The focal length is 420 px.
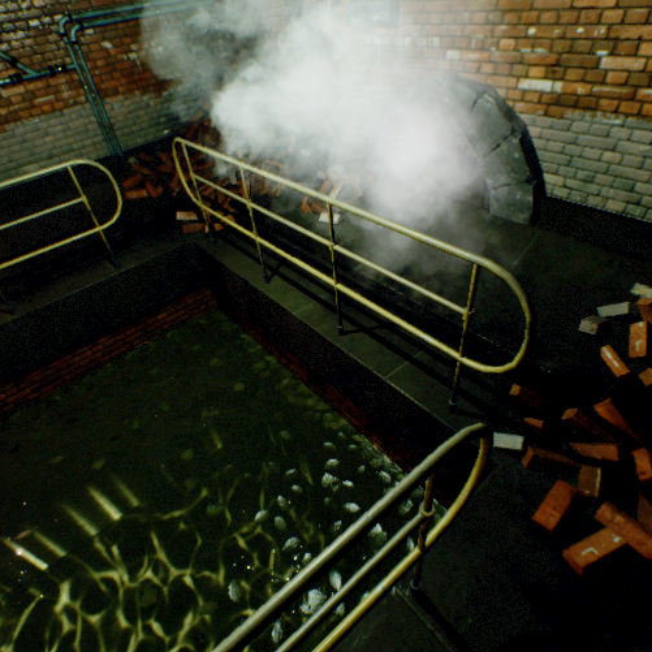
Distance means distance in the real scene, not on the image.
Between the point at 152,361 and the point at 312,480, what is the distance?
132 inches

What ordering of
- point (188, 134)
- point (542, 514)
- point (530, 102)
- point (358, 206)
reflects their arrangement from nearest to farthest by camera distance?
point (542, 514) → point (530, 102) → point (358, 206) → point (188, 134)

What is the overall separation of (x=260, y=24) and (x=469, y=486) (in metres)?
6.67

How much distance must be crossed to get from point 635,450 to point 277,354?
3.76m

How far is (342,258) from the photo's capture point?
472 cm

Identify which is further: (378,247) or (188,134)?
(188,134)

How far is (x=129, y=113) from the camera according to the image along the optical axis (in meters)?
6.54

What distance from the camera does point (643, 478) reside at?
2598 mm

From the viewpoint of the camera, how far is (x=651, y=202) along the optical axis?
3.49m

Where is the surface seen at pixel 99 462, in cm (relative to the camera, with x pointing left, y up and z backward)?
(252, -152, -446)

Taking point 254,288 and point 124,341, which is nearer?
point 254,288

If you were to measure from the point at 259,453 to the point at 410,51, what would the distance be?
689 centimetres

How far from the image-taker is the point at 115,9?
19.1 ft

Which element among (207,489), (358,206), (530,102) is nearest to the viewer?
(530,102)

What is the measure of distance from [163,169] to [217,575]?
689 cm

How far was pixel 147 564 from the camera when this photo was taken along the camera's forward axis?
22.8 ft

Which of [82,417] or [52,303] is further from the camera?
[82,417]

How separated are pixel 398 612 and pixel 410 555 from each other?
0.57m

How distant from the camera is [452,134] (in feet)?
14.2

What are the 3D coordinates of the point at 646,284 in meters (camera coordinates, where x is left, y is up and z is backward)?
(-2.56, 0.32, -3.47)

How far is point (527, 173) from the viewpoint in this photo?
394 cm

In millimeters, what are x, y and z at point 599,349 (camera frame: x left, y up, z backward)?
(-2098, -191, -3291)

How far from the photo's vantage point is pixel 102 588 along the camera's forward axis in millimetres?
6641
